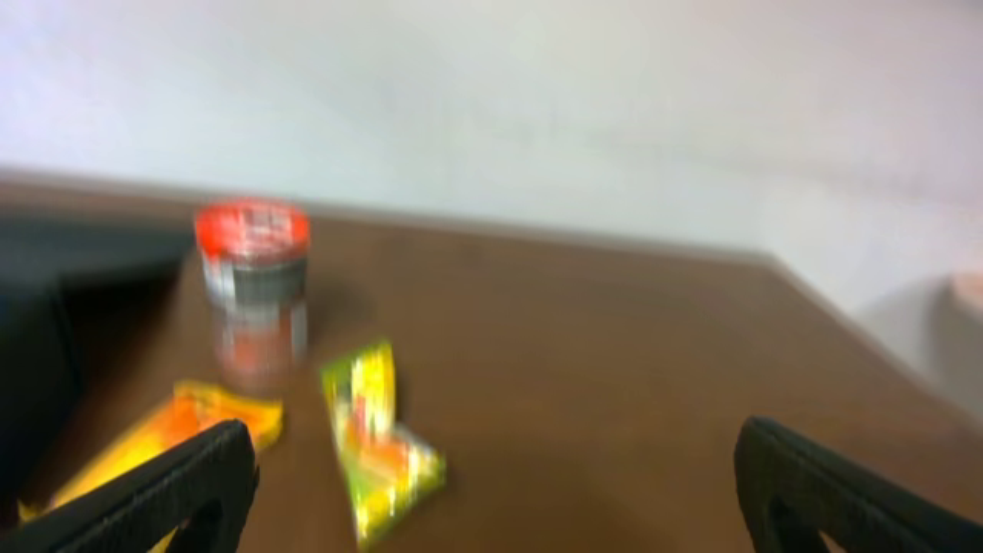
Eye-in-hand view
Prompt: Suppose you trimmed away the left half of the picture. Would most of the container at (254, 231) remain? Format: JSON
Response: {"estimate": "no"}

Prompt: Would the container at (254, 231) have to move rightward in the picture to reach its centre? Format: JSON
Response: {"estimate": "yes"}

